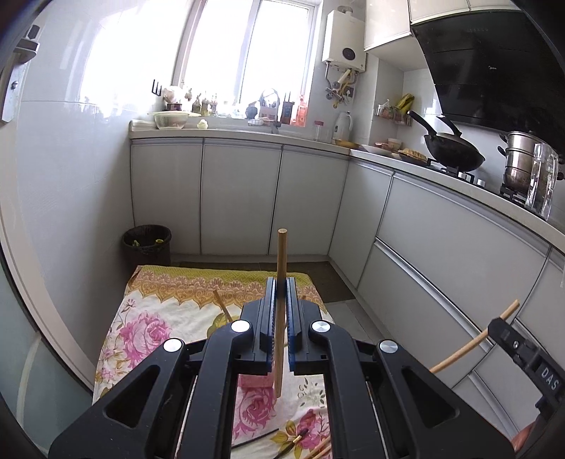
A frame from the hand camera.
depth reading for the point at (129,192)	93 centimetres
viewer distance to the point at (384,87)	123 centimetres
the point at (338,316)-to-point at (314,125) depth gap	53 centimetres
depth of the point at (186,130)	90 centimetres
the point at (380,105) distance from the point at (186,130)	127 centimetres
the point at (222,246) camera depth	122 centimetres
